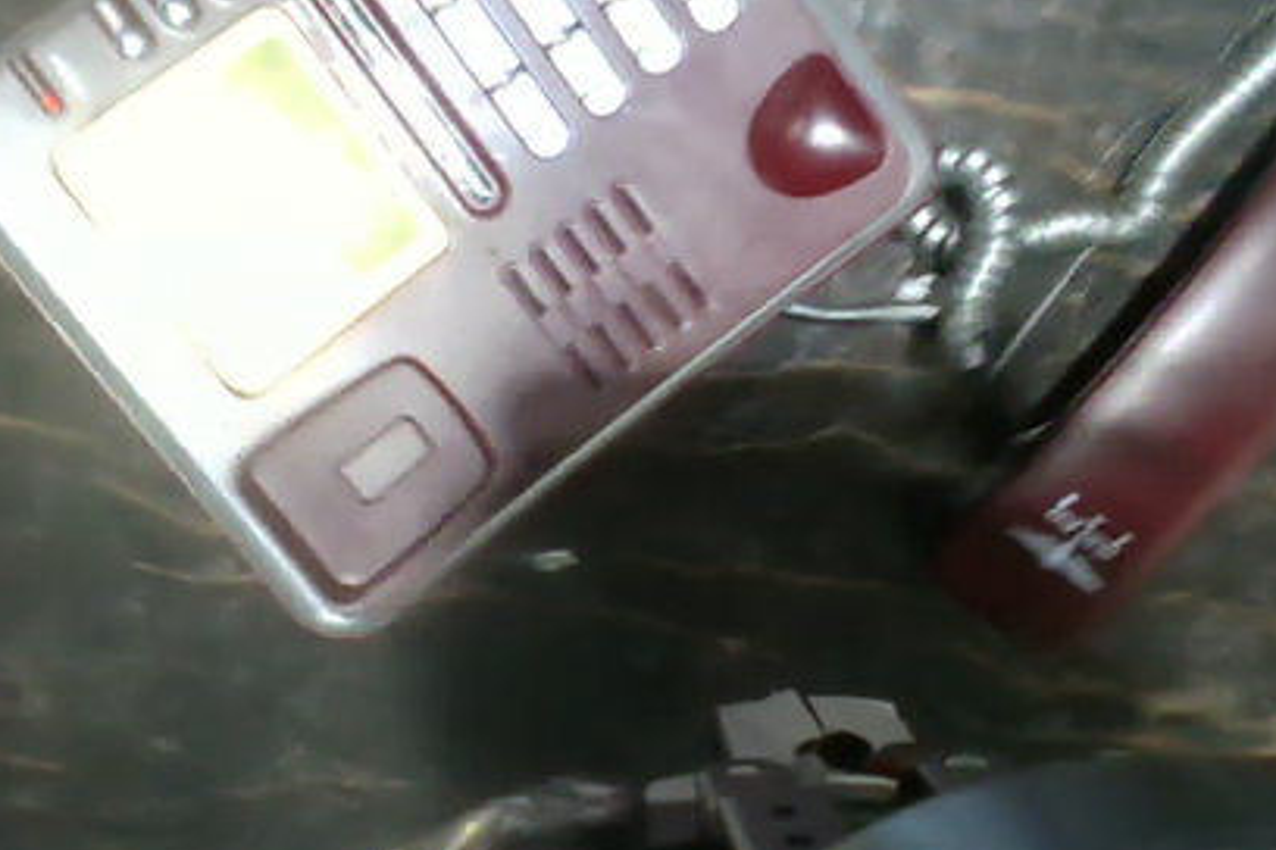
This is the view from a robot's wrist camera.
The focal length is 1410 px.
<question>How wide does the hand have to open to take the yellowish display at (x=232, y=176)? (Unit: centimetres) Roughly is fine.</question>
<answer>7 centimetres</answer>
